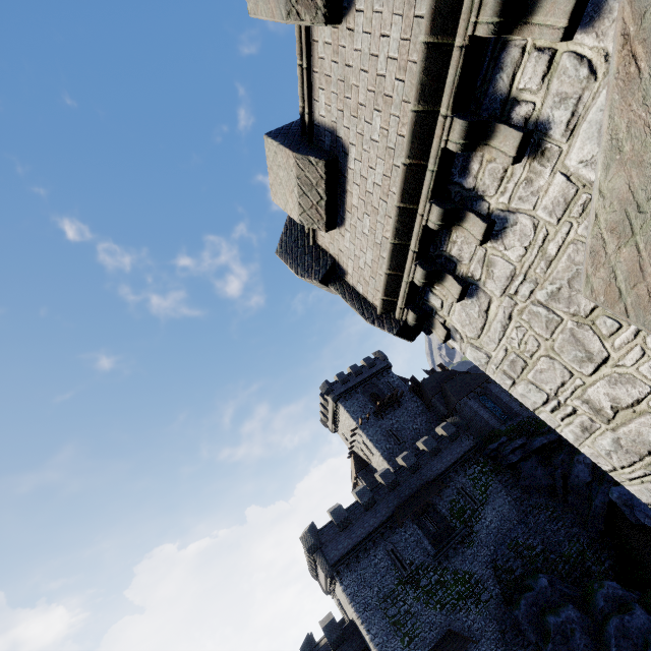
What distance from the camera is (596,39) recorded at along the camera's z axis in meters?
2.67

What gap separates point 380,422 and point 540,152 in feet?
142

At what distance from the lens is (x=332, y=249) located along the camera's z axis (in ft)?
22.8

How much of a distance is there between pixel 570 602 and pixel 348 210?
3533cm

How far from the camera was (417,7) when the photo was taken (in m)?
3.39

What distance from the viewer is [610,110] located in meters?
1.27

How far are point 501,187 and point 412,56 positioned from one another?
5.86 ft

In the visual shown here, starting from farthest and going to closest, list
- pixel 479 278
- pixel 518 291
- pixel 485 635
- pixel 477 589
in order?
pixel 477 589
pixel 485 635
pixel 479 278
pixel 518 291

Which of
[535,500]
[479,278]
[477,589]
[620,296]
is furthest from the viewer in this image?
[535,500]

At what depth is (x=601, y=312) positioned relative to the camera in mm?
3473

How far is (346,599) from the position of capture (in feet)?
89.5

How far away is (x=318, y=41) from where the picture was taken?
476cm

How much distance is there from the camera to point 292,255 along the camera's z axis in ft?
25.6

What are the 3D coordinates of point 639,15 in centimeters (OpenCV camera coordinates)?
(107, -106, 111)

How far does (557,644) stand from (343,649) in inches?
655

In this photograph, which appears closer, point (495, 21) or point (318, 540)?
point (495, 21)

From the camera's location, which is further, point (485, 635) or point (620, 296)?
point (485, 635)

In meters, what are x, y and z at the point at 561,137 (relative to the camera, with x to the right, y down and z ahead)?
(2.28, -1.81, 3.13)

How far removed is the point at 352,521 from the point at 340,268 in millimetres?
30603

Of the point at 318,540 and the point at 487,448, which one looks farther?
the point at 487,448

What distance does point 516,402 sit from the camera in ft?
129

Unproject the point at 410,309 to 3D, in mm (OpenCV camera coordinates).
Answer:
(1520, -282, 5824)

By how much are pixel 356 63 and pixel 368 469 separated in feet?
157
